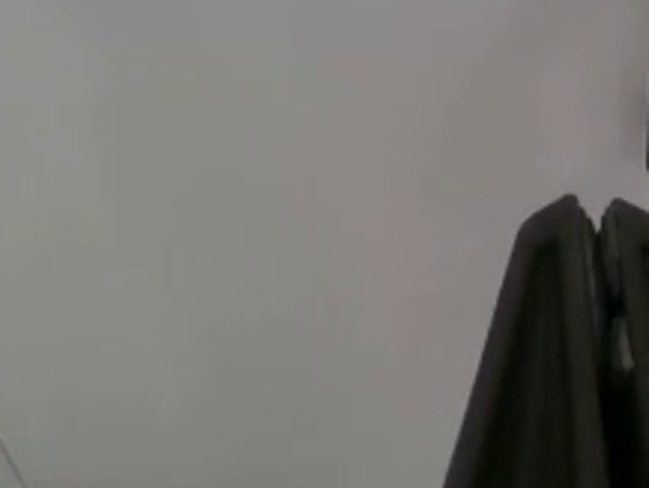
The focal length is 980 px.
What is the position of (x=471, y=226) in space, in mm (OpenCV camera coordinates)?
(43, -5, 284)

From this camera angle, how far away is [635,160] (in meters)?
0.241

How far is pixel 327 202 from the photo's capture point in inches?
11.96

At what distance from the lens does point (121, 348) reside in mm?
423

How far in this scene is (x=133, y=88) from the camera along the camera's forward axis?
0.307 metres

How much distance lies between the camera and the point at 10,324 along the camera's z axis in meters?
0.451

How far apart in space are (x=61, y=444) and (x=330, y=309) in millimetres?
231

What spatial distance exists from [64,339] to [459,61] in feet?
0.829

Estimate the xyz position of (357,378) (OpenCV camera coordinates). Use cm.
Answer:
(1.3, 5.0, 36.2)

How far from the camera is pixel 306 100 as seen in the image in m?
0.279

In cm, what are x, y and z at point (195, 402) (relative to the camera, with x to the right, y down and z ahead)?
(-5.1, 6.7, 42.6)

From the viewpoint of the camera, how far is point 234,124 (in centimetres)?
29.9

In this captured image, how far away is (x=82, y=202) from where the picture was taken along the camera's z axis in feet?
1.184

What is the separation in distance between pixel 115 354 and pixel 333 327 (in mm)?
119

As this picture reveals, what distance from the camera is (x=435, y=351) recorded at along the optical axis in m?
0.333
